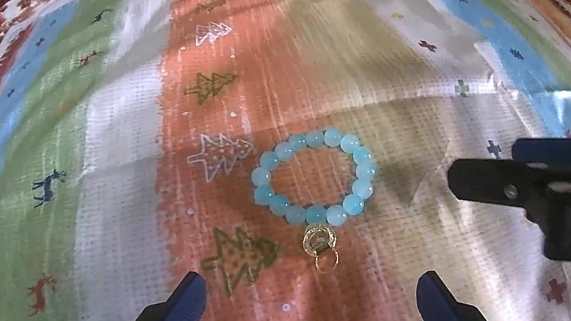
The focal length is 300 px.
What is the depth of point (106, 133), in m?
0.181
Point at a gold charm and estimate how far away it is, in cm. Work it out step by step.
Pixel: (318, 242)
Edges: (317, 224), (322, 273)
Apparent size = sqrt((322 - 317)^2 + (273 - 224)^2) = 49 px
Real size: about 2.7 cm
Distance from the camera = focal length * real size / apparent size = 300 * 2.7 / 49 = 16.5 cm
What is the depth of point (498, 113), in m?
0.210
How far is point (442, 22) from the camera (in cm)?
26.1
